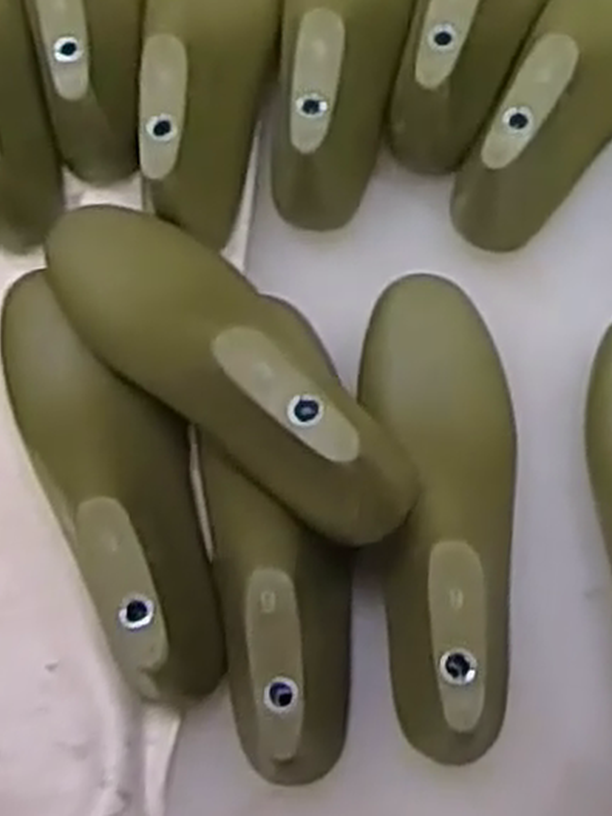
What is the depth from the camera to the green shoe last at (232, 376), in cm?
59.5
